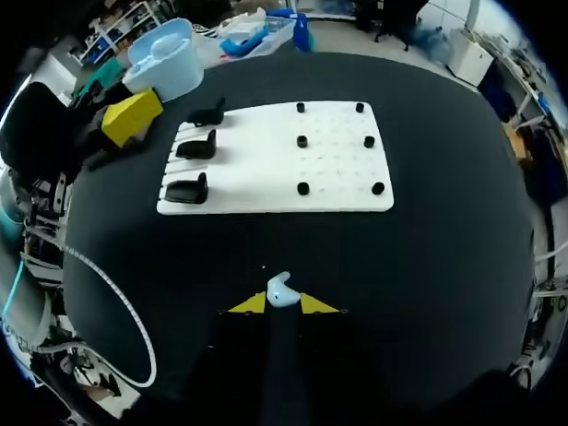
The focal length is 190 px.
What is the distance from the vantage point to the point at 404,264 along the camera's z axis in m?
0.176

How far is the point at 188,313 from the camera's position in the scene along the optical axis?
0.192 meters

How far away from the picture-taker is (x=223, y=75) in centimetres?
31.2

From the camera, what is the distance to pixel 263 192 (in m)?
0.212

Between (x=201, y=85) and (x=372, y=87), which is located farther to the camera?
(x=201, y=85)

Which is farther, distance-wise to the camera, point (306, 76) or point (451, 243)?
point (306, 76)

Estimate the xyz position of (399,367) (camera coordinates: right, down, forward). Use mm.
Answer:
(135, 177, 141)

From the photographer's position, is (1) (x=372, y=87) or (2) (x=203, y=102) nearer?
(1) (x=372, y=87)

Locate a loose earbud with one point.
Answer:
(280, 289)

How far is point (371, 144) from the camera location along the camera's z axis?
200 mm

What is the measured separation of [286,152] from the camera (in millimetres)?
221

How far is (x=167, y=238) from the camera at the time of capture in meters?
0.224

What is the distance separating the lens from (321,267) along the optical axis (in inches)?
7.43

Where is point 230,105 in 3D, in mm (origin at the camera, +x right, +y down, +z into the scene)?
(-87, -176, 274)

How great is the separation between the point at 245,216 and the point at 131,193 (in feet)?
0.756

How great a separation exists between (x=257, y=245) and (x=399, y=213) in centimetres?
16.2

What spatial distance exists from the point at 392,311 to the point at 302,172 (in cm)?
18.1

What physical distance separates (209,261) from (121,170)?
300mm
